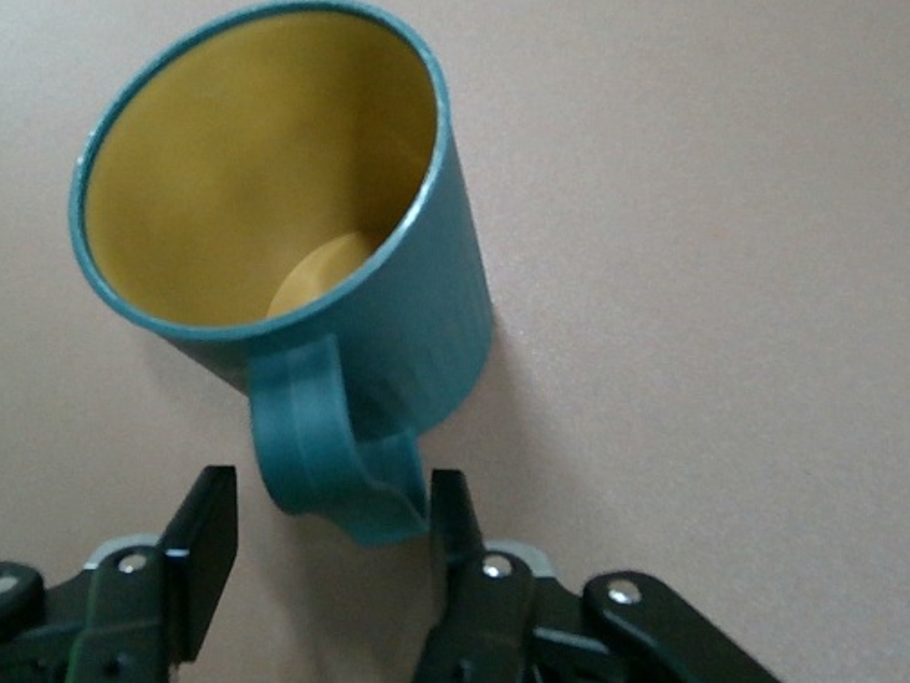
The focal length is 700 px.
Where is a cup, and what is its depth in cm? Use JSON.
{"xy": [271, 212], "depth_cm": 20.9}
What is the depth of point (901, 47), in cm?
22.1
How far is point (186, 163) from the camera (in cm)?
17.5
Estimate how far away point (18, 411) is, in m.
0.241
